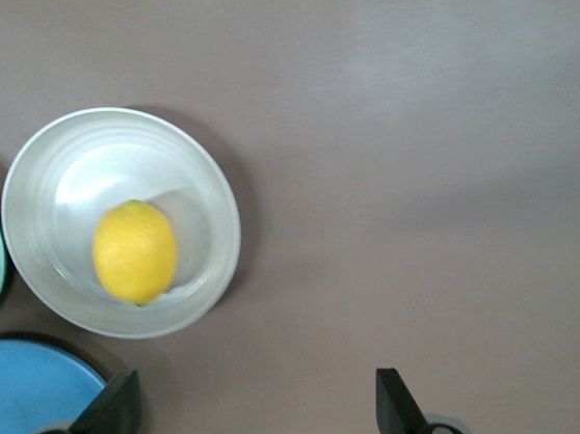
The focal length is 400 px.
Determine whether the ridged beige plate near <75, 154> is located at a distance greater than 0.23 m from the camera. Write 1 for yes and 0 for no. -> 1
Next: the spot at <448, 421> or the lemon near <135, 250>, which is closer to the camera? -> The lemon near <135, 250>
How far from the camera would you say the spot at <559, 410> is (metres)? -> 0.390 m
